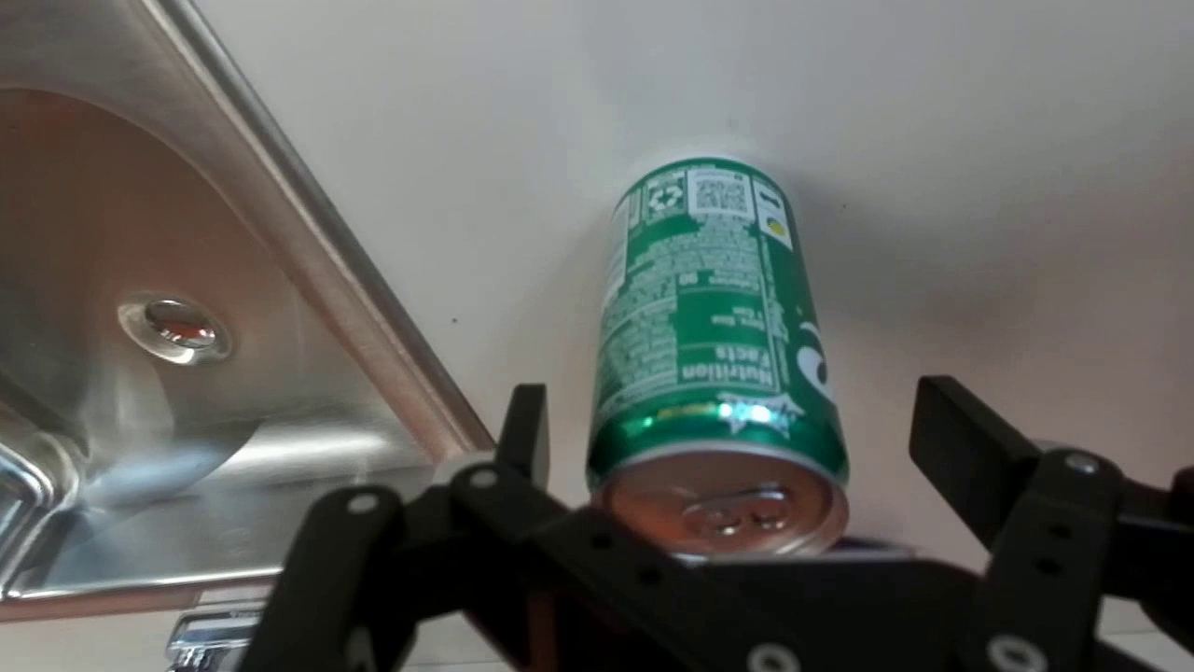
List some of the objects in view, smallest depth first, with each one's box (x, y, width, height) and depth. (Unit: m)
green soda can: [587, 158, 261, 398]; 0.131 m
stainless steel sink: [0, 0, 492, 620]; 0.451 m

